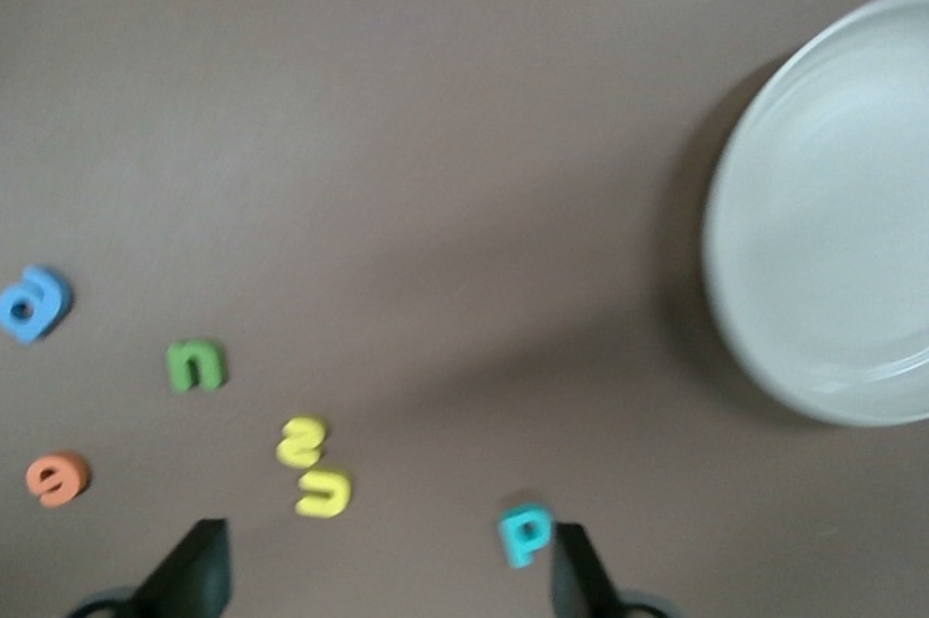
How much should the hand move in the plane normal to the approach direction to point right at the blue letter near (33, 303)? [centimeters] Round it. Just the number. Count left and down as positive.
+18, -5
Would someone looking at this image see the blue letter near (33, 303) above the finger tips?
Yes
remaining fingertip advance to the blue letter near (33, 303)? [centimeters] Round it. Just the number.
13
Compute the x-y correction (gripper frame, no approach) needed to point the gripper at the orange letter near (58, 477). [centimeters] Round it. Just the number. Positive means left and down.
+18, +3
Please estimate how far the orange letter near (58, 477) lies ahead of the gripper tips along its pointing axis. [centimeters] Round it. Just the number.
13
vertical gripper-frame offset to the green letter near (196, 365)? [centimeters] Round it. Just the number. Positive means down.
-2
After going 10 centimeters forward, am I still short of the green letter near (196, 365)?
Yes
